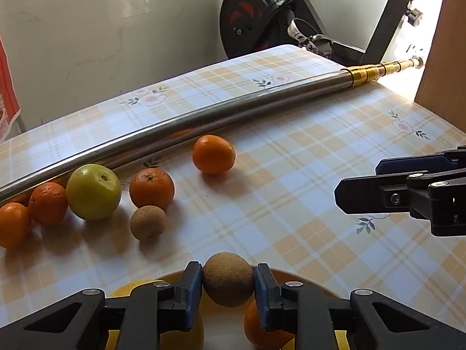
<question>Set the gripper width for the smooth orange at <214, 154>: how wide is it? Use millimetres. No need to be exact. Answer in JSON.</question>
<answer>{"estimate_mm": 39}</answer>
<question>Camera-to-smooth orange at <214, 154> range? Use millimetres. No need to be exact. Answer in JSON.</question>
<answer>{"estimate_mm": 283}</answer>
